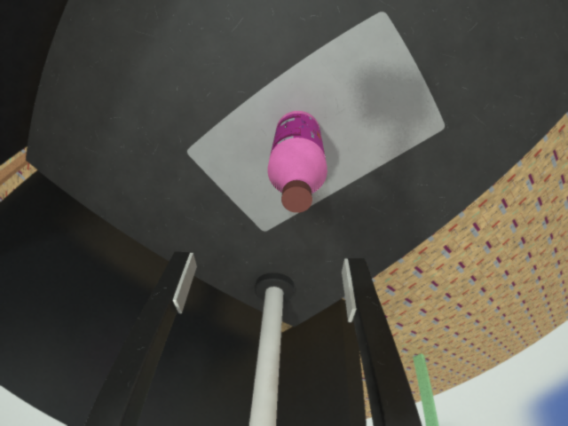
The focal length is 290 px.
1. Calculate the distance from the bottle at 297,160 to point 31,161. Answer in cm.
The bottle at 297,160 and point 31,161 are 62.7 cm apart.
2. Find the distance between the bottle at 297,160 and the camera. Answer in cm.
Along the camera's viewing axis, the bottle at 297,160 is 29.6 cm out.
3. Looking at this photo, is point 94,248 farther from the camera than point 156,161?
Yes
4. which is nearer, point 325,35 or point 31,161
Looking at point 325,35 and point 31,161, the camera sits closer to point 325,35.
